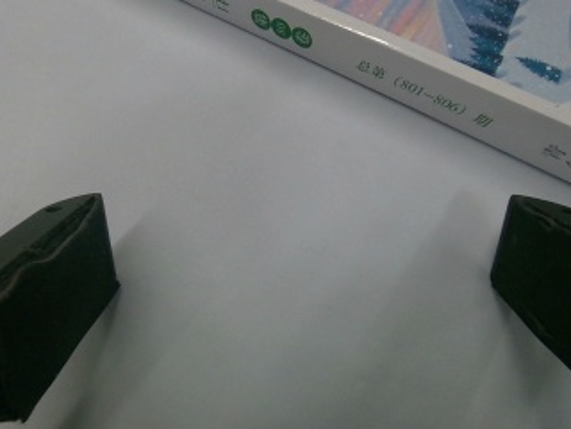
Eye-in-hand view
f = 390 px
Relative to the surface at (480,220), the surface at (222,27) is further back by twenty-four millimetres.
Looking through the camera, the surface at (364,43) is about one hundred six millimetres away.
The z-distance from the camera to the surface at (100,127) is one hundred ten millimetres.
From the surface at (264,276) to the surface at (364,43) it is sixty-nine millimetres.
